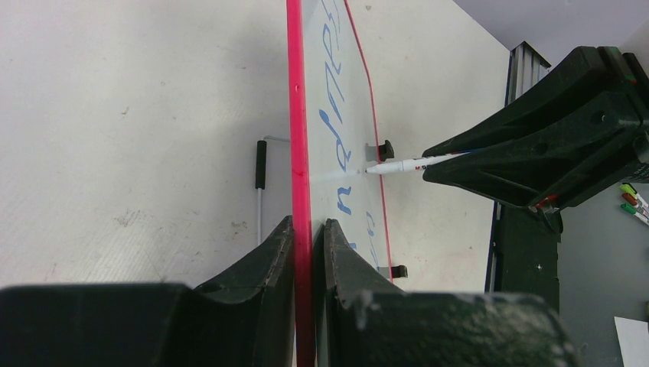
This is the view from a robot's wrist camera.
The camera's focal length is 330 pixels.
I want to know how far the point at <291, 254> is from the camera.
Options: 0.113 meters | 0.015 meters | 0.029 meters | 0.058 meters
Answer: 0.113 meters
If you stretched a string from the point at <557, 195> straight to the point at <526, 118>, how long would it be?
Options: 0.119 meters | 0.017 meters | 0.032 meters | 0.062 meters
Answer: 0.062 meters
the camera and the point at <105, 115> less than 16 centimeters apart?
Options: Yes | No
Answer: No
